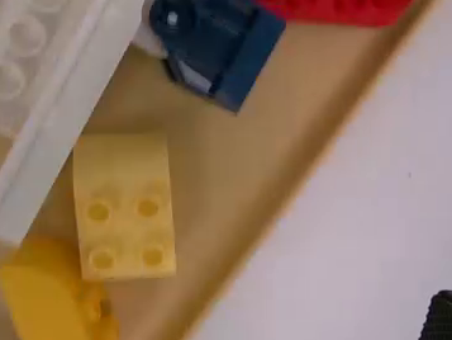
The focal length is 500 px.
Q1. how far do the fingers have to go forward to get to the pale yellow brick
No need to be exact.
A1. 68 mm

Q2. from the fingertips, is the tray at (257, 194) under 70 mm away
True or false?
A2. false

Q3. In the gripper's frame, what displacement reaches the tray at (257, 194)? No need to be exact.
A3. right 26 mm, then down 27 mm, then forward 88 mm

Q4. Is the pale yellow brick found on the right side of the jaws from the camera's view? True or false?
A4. false

